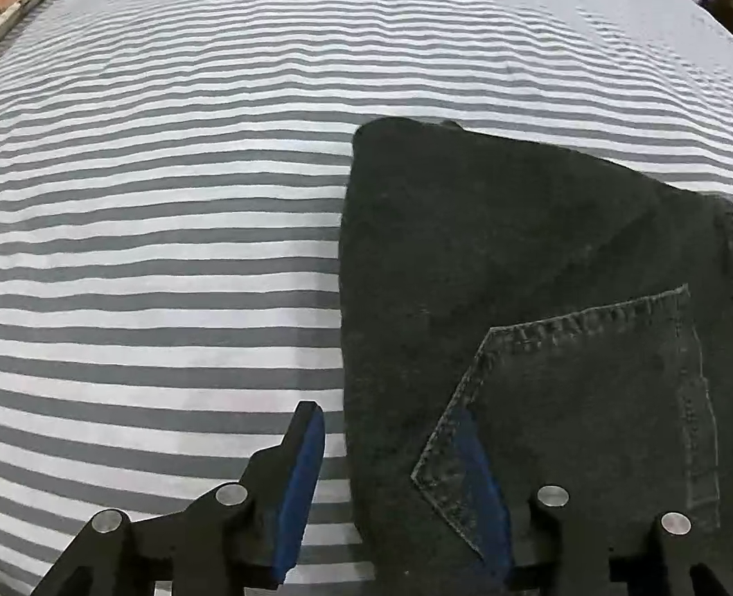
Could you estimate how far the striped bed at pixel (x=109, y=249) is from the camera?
About 190 millimetres

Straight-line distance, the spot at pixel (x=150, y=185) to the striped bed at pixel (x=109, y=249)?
About 45 millimetres

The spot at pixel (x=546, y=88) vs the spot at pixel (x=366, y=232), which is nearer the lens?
The spot at pixel (x=366, y=232)

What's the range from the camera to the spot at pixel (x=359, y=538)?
About 135 millimetres

